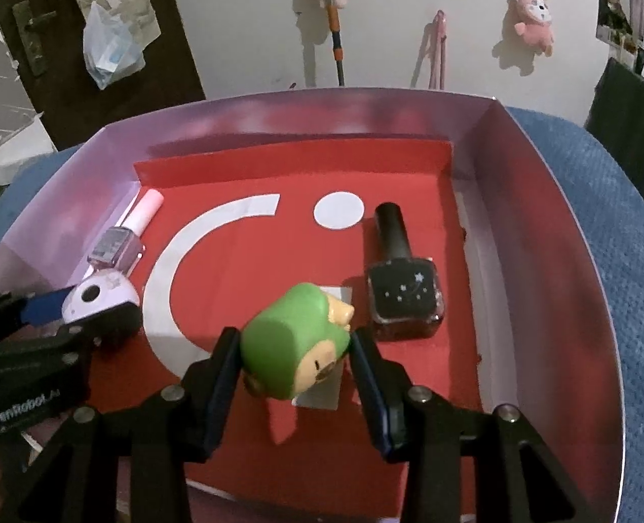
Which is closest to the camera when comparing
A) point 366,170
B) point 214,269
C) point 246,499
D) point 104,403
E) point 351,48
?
point 246,499

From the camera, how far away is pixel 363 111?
0.181 meters

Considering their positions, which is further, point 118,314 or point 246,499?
point 118,314

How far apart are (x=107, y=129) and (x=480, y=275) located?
30.4cm

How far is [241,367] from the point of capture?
0.350 ft

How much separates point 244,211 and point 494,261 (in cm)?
16.4

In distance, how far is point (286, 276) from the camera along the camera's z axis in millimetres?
172

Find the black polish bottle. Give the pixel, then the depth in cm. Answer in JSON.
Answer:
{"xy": [400, 280], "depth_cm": 13.7}

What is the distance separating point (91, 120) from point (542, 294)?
1.081 meters

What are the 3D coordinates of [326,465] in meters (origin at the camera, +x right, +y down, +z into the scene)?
(0.003, 0.084, 0.108)

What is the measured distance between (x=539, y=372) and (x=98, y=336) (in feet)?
0.650

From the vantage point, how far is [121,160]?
0.231m

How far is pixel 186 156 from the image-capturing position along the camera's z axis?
219 millimetres

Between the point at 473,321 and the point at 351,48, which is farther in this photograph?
the point at 351,48

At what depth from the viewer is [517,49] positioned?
796 millimetres

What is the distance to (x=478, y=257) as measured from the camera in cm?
16.3

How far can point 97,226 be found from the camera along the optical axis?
0.711ft

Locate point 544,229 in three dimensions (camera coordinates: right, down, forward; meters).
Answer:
(0.099, -0.014, 0.111)
